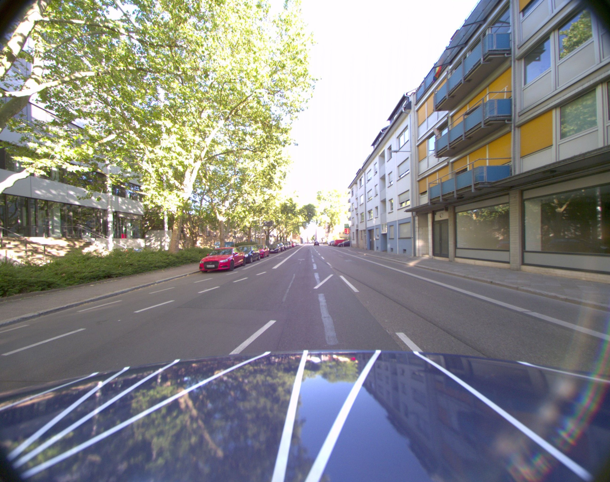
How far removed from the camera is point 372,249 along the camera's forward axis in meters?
30.7

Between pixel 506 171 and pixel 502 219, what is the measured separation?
16.9ft

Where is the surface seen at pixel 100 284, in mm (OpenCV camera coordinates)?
(-8497, 1700, 8861)

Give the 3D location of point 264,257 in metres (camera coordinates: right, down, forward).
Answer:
(-4.34, 1.45, 22.35)

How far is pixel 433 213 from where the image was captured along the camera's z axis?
14948mm

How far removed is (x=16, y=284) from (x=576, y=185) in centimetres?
1770

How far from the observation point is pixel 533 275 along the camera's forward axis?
8353 mm

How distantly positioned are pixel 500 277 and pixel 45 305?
15.5m

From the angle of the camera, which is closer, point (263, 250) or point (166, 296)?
point (166, 296)

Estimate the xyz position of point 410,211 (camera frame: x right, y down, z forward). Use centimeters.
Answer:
(795, -240, 1632)

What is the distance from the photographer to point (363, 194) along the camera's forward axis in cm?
3396

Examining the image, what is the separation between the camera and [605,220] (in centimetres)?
1495

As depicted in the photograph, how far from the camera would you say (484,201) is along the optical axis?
34.8 ft

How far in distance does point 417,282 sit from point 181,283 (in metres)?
10.2

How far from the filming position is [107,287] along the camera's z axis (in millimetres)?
8667

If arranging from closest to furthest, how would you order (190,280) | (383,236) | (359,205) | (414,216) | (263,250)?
1. (190,280)
2. (414,216)
3. (263,250)
4. (383,236)
5. (359,205)

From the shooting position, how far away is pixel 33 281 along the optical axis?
6.97m

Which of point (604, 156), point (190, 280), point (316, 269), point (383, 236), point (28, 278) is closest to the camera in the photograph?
point (604, 156)

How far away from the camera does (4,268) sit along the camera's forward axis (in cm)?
733

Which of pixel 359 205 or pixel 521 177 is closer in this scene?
pixel 521 177

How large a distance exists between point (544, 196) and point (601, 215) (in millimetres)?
13754

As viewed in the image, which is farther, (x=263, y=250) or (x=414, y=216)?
(x=263, y=250)

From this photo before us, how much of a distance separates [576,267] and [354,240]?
114 feet
